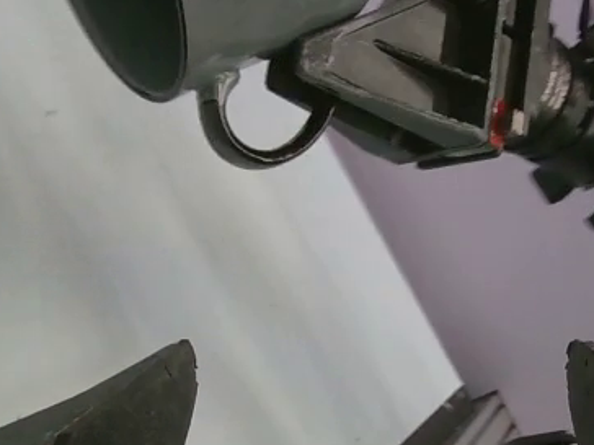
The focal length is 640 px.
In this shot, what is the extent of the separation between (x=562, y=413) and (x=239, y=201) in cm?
49.0

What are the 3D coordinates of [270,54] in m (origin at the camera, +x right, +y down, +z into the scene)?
(-0.008, -0.056, 0.222)

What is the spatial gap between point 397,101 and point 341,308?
0.40 meters

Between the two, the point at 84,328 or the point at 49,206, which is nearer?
the point at 84,328

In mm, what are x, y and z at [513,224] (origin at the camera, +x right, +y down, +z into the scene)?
(267, 2, 763)

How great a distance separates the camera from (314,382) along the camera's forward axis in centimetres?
53.0

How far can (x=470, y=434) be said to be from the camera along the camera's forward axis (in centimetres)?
68.2

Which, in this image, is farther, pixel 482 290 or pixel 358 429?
pixel 482 290

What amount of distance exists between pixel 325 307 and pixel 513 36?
0.38 m

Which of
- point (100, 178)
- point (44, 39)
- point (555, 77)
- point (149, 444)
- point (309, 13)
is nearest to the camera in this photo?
point (149, 444)

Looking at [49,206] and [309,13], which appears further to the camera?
[49,206]

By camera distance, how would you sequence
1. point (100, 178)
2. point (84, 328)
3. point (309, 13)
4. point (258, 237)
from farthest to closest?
point (258, 237) > point (100, 178) > point (84, 328) > point (309, 13)

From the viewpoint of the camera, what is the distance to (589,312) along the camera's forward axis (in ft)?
2.37

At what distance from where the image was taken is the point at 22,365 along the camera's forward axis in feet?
1.16

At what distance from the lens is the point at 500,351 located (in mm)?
783

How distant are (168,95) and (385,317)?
513 millimetres

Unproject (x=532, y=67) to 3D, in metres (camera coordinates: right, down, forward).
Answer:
(0.099, -0.065, 0.264)

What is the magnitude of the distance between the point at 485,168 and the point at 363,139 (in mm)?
541

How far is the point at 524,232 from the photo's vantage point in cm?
75.6

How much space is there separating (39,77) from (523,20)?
35.2cm

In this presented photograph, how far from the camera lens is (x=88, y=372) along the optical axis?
1.250 feet

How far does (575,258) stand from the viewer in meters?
0.73

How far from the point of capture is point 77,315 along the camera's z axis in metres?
0.40
